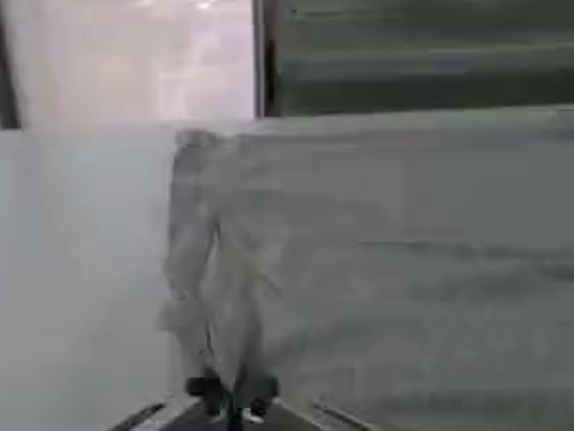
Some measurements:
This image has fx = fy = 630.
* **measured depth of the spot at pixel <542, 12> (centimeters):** 129
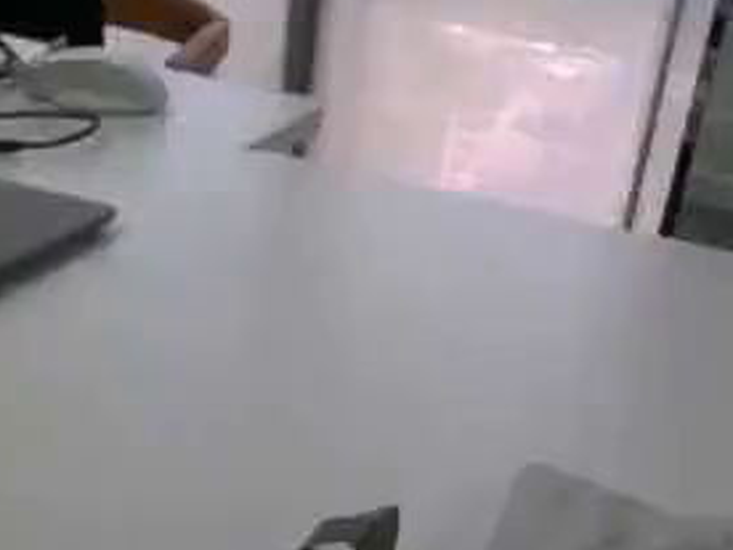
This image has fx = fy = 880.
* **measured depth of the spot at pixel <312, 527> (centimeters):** 26
